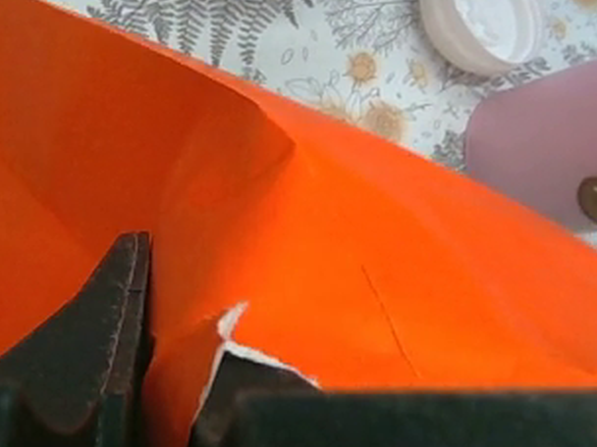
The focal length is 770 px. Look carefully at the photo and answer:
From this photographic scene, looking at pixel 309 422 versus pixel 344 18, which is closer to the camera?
pixel 309 422

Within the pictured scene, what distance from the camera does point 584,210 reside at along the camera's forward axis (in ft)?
1.578

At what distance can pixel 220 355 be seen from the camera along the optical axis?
0.289 ft

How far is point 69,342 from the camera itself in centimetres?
8.9

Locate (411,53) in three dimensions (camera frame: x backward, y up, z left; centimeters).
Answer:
(-51.9, 11.2, -7.2)

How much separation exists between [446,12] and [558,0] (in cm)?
15.0

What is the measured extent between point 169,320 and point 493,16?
48.5 centimetres

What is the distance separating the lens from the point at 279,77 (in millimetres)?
460

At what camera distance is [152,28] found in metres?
0.418

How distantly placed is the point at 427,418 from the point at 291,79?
441 millimetres

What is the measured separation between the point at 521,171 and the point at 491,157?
0.023 m

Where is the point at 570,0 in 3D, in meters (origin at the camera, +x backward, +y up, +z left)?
(-0.612, 0.169, -0.202)

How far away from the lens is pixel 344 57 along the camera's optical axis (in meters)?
0.488

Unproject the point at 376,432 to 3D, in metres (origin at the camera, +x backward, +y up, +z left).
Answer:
(-0.033, -0.009, -0.003)

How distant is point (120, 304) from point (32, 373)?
0.082ft

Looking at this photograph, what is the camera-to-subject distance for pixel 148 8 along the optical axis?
419 millimetres

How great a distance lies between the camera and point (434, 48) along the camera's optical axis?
0.530m

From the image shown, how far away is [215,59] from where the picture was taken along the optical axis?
437 millimetres

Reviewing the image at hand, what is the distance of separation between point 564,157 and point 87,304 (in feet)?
1.346
